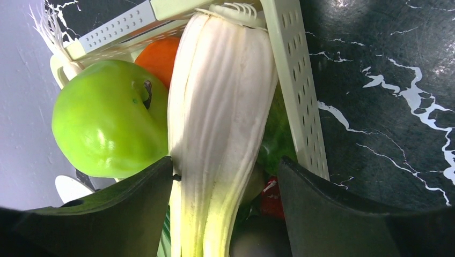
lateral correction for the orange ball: left
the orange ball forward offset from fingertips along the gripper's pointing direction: 7 cm
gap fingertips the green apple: 7 cm
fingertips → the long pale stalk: 4 cm
